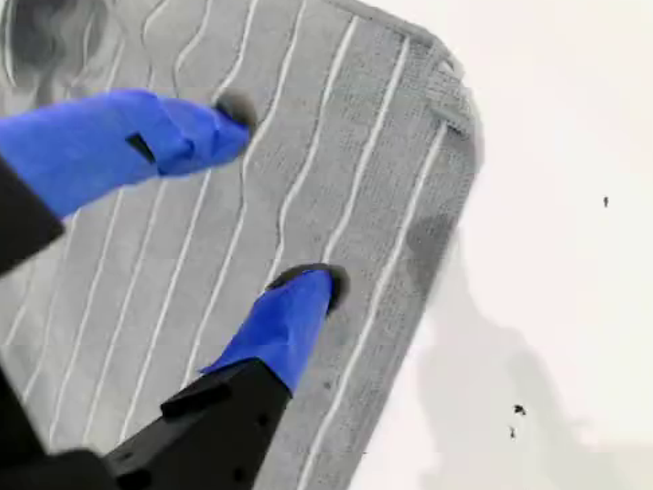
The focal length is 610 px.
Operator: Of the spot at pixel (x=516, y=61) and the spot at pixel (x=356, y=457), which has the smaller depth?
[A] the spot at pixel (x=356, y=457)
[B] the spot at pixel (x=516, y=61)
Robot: B
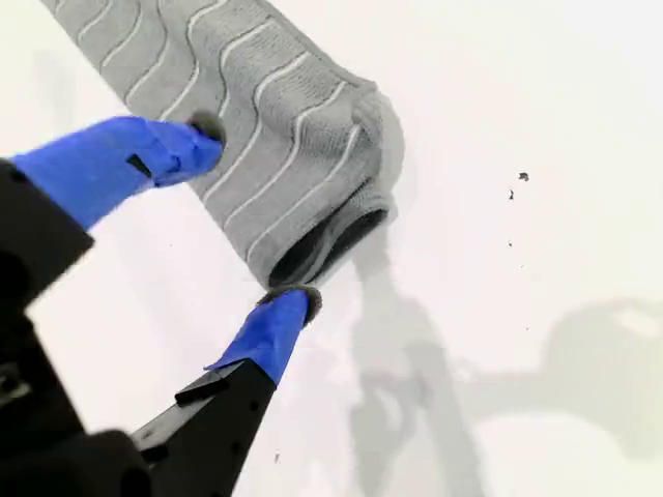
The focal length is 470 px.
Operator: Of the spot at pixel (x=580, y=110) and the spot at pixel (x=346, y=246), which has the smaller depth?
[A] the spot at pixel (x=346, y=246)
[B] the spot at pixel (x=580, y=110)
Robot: B
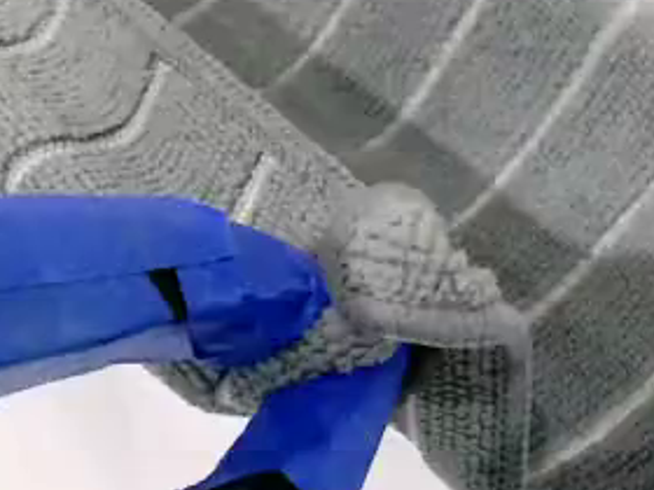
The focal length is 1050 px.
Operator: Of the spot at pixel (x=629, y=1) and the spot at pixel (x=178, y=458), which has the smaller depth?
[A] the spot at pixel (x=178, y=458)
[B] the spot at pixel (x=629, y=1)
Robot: B
